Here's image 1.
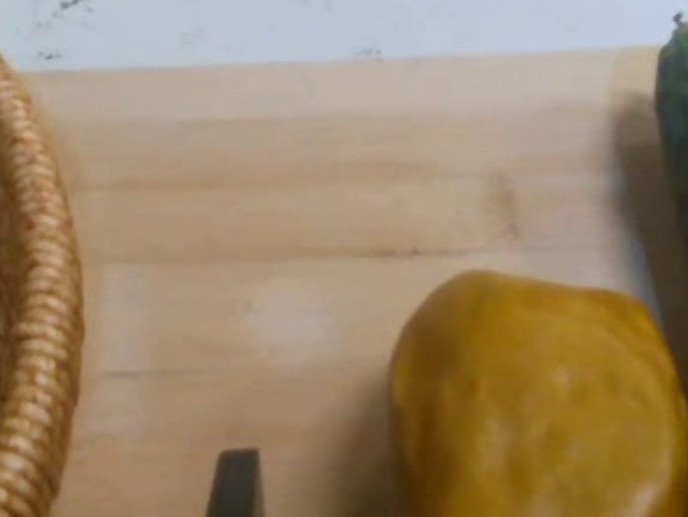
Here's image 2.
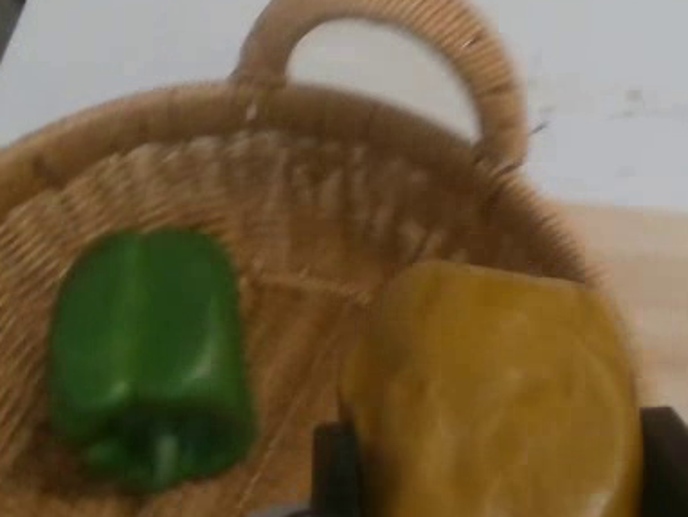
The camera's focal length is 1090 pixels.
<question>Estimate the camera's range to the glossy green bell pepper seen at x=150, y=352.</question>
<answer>approx. 34.2 cm</answer>
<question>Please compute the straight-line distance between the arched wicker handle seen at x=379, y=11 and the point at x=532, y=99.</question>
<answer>approx. 14.2 cm</answer>
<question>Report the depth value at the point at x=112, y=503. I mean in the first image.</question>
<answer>approx. 24.1 cm</answer>
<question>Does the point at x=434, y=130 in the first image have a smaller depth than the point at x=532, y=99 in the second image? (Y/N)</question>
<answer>Y</answer>
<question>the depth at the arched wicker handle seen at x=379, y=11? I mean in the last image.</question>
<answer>approx. 35.1 cm</answer>
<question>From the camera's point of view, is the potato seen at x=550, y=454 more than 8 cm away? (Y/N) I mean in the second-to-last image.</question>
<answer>Y</answer>
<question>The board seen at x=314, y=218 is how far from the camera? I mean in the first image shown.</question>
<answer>approx. 28.9 cm</answer>
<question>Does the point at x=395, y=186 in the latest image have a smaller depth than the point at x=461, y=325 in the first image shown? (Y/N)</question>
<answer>N</answer>
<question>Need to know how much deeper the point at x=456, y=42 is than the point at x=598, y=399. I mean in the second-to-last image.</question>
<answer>approx. 12.8 cm</answer>
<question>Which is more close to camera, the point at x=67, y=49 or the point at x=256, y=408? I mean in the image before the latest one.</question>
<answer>the point at x=256, y=408</answer>
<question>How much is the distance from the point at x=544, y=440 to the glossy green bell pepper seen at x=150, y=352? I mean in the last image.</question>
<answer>approx. 20.5 cm</answer>
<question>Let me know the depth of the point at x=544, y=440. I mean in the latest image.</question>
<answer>approx. 15.9 cm</answer>
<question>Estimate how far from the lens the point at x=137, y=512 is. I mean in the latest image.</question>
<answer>approx. 37.6 cm</answer>
